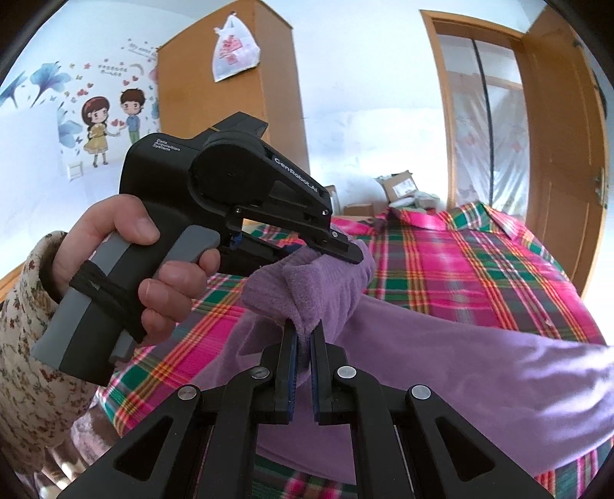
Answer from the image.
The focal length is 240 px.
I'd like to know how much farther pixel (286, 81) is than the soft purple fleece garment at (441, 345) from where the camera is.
approx. 917 mm
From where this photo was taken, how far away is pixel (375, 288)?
approx. 346 mm
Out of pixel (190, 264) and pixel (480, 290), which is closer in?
pixel (190, 264)
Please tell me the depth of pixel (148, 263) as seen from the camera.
approx. 94 mm
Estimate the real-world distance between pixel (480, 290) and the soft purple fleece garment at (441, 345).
approx. 168 mm
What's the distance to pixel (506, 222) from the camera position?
approx. 428 mm
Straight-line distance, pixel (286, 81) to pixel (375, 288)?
approx. 1390 mm
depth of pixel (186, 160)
approx. 98 mm
